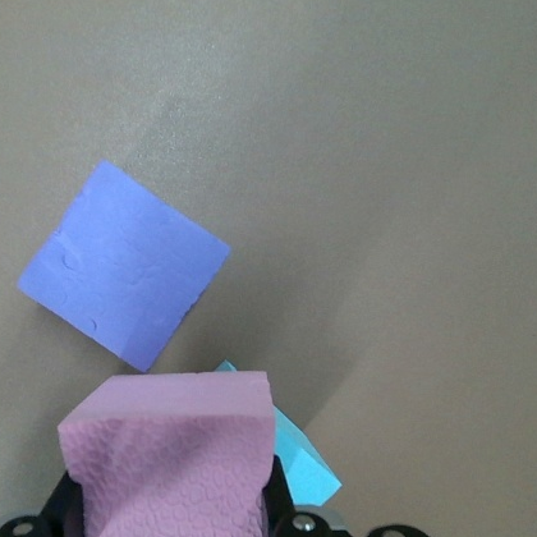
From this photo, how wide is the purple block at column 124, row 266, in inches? About 2.3 in across.
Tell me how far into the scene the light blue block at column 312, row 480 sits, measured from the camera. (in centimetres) 20.4 cm, roughly.
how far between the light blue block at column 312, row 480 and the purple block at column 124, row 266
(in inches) Just about 4.6 in.
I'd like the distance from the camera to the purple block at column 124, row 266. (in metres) That's 0.187 m.
